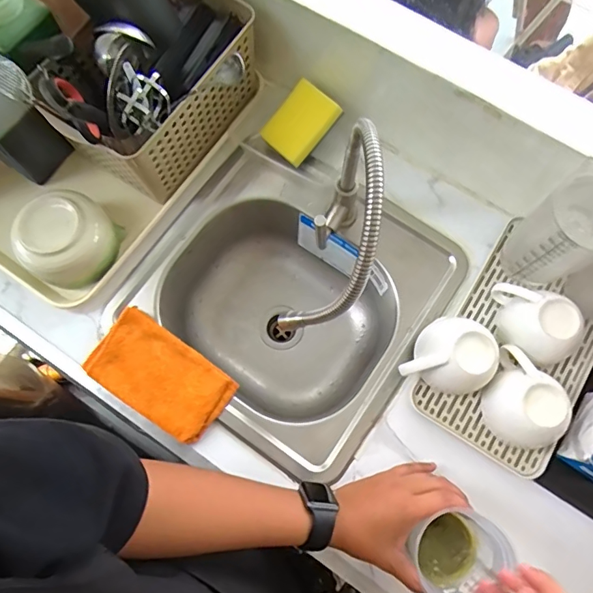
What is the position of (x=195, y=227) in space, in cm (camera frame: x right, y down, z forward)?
(-14.0, -9.5, 64.3)

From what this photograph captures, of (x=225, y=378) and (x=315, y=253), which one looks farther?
(x=315, y=253)

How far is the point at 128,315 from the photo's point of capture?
58.8 centimetres

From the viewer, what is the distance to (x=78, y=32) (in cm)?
54.8

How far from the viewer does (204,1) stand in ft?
1.936

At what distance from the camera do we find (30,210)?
0.561 m

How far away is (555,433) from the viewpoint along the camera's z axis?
513mm

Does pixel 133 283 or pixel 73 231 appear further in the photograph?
pixel 133 283

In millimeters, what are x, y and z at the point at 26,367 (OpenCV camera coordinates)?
(-687, 181, 1179)

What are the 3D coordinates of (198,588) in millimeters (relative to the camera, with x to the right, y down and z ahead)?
(-79, 235, 374)

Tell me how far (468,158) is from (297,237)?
26.6 centimetres

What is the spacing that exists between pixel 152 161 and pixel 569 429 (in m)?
0.588

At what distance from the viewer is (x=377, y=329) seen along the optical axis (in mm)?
688

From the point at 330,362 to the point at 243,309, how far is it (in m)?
0.169

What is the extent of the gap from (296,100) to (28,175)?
387 mm

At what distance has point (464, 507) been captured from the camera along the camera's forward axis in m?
0.452

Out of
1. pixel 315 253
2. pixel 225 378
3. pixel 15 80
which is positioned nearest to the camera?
pixel 15 80

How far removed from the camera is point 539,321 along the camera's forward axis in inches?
21.07

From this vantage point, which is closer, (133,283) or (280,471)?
(280,471)

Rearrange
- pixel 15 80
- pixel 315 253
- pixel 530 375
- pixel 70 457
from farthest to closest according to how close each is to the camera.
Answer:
pixel 315 253 → pixel 530 375 → pixel 15 80 → pixel 70 457

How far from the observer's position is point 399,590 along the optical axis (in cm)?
52.8

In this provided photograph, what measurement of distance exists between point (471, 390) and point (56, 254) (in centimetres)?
51.6

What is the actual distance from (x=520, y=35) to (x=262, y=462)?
4.108ft
